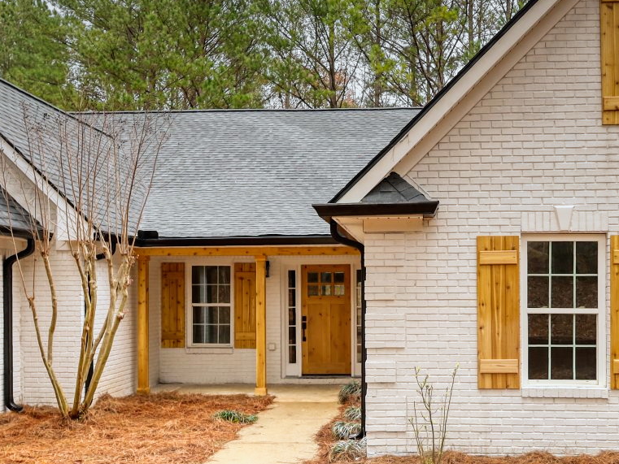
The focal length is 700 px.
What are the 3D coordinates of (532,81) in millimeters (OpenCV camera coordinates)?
(2477, -1640, 7655)

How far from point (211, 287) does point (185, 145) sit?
380cm

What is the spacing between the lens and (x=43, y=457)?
8.64 m

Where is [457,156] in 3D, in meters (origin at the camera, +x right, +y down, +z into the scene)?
(1.67, -0.82, 7.72)

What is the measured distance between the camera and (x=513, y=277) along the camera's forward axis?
24.6ft

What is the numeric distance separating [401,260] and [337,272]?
6387 millimetres

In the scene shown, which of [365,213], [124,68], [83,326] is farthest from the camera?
[124,68]

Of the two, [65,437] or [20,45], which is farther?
[20,45]

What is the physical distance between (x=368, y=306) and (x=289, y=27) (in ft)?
64.4

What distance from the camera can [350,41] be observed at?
2475 cm

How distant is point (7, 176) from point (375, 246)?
22.1 feet

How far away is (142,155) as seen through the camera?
1586 cm

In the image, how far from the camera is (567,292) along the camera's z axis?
7.57 meters

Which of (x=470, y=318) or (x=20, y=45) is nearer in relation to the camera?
(x=470, y=318)

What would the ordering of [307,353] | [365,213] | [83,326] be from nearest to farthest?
[365,213], [83,326], [307,353]

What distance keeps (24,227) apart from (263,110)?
8.32m

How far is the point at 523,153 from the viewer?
761cm

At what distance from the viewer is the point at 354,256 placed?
539 inches

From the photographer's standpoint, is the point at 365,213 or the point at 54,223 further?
the point at 54,223

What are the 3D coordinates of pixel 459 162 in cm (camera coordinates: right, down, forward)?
(169, -75, 770)

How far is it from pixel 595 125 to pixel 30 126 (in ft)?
31.0

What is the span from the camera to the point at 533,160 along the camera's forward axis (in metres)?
7.59

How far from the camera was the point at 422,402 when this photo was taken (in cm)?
757
